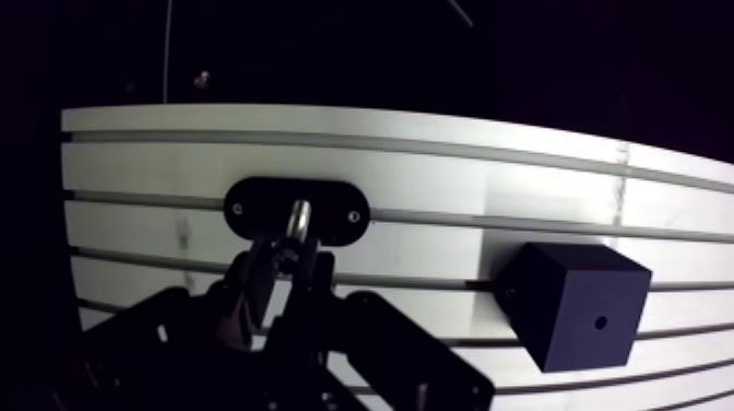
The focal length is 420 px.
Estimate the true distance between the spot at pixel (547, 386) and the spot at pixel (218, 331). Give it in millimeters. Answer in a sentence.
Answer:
The distance of the spot at pixel (547, 386) from the spot at pixel (218, 331) is about 332mm.
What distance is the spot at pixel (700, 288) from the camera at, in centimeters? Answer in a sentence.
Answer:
The camera sees the spot at pixel (700, 288) at a depth of 31.7cm.
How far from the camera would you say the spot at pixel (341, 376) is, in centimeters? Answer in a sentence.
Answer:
The distance from the camera to the spot at pixel (341, 376) is 32.4cm.
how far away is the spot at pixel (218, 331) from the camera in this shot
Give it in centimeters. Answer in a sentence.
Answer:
Along the camera's viewing axis, the spot at pixel (218, 331) is 10.8cm out.
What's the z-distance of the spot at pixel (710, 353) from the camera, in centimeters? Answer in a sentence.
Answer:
Relative to the camera, the spot at pixel (710, 353) sits at a depth of 33.0cm.
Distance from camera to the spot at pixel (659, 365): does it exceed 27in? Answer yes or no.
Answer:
no
